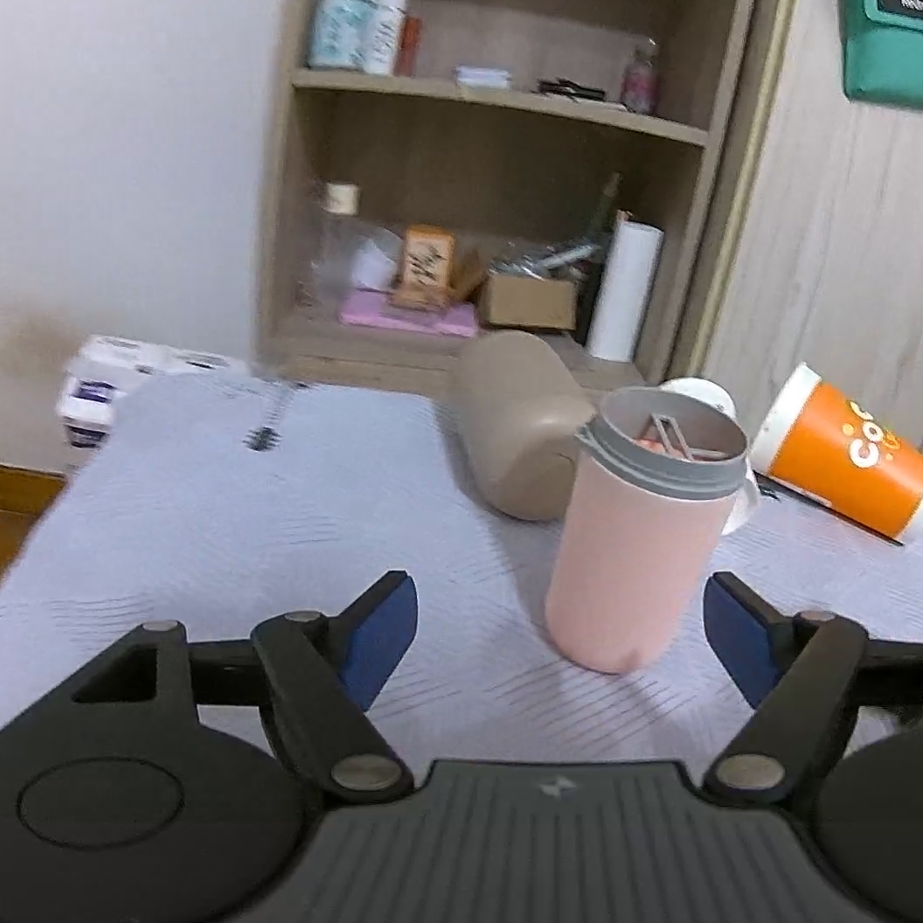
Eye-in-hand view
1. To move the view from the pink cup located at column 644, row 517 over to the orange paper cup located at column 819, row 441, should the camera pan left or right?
right
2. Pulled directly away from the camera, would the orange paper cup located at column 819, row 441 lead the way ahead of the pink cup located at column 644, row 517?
yes
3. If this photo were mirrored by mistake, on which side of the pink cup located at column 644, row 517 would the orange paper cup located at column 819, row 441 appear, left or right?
left
